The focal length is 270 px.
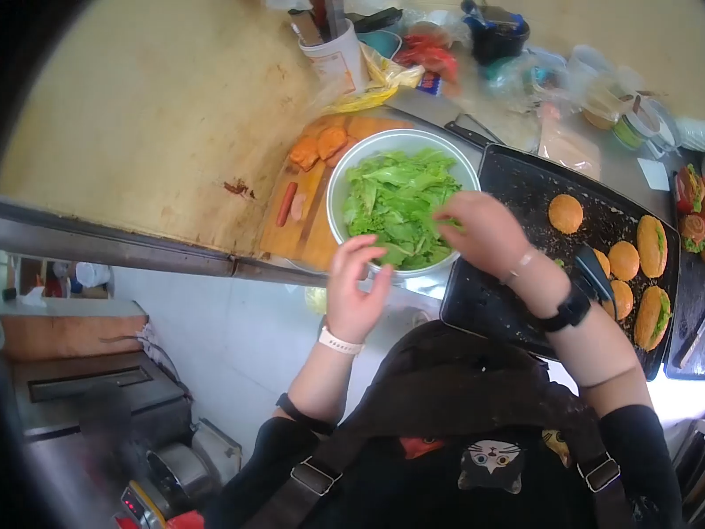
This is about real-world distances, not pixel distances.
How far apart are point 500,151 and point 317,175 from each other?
1.370ft

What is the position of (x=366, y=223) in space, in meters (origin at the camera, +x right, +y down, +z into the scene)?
(0.023, -0.068, 0.444)

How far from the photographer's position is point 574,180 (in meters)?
0.437

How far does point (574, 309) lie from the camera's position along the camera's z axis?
0.216m

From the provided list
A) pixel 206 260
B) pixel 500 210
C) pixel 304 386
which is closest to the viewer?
pixel 500 210

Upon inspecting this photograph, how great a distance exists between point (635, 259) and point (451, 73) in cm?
61.7

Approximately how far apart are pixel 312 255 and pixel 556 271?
18.68 inches

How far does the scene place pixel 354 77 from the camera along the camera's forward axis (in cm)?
57.4

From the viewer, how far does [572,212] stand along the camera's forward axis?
0.398 metres

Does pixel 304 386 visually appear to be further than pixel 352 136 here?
No

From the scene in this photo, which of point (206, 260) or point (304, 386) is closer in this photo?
point (304, 386)

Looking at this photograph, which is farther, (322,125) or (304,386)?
(322,125)

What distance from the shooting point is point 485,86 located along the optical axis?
51.2cm

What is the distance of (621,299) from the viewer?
0.335 metres

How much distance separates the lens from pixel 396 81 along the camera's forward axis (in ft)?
1.884

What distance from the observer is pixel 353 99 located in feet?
1.931

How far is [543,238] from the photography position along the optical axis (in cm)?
45.2

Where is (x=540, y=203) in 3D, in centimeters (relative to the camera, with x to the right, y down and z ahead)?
(38.7, -13.6, 45.9)

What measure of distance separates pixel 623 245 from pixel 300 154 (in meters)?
0.767

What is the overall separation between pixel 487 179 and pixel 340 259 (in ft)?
1.251

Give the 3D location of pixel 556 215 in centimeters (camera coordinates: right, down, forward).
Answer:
(39.4, -10.5, 41.5)

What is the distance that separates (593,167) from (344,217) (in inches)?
23.21

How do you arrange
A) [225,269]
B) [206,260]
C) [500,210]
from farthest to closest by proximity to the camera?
1. [225,269]
2. [206,260]
3. [500,210]
